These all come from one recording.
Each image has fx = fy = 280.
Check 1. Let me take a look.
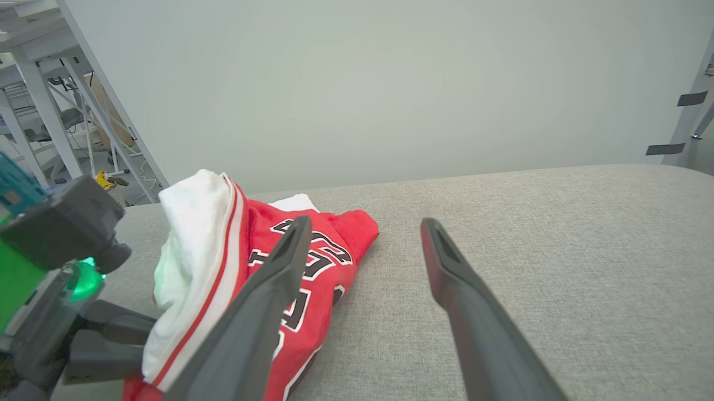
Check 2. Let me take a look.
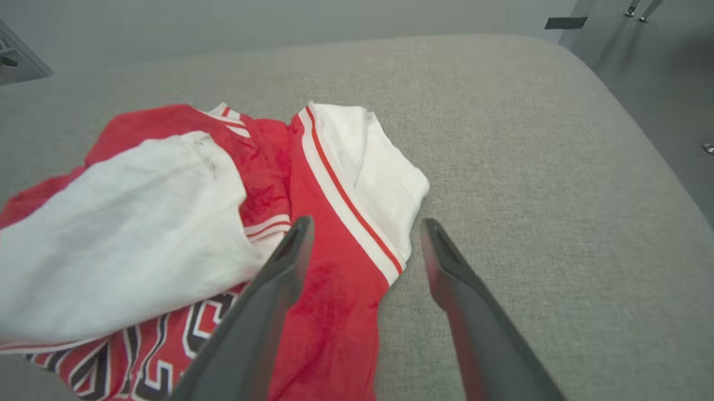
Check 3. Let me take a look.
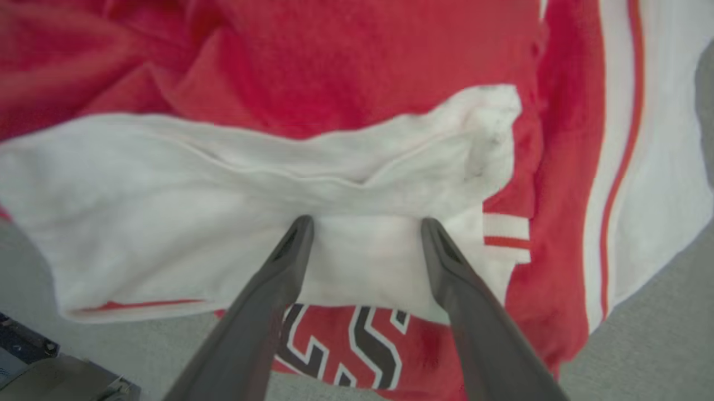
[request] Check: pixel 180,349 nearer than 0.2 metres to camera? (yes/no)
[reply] yes
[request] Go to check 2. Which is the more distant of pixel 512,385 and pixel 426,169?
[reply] pixel 426,169
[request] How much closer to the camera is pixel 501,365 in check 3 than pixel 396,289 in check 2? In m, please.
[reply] 0.102 metres
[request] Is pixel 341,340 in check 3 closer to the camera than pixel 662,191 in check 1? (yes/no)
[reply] yes
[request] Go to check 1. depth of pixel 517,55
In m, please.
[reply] 0.449 metres
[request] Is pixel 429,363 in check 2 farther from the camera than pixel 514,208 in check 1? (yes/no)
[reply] no
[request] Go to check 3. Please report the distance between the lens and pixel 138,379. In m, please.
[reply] 0.148 metres
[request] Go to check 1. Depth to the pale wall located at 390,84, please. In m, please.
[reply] 0.514 metres
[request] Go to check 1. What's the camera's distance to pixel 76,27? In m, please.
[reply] 0.573 metres
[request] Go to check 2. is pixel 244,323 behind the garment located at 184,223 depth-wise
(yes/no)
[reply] no
